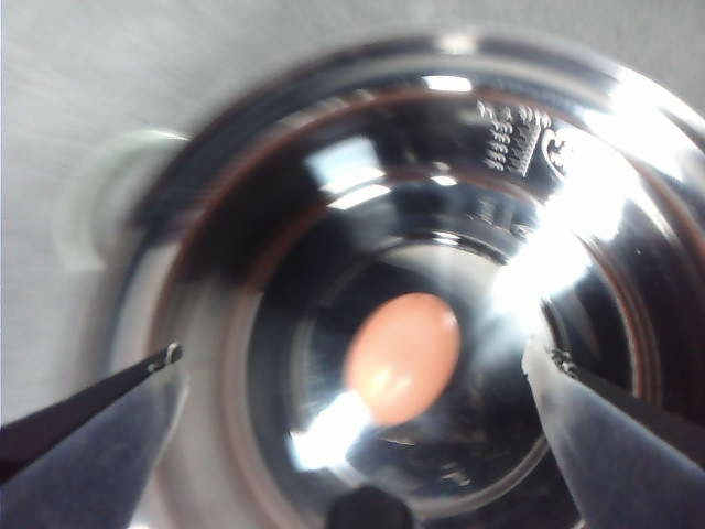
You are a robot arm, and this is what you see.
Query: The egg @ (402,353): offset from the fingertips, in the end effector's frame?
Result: 0.7 in right / 1.4 in down / 2.4 in forward
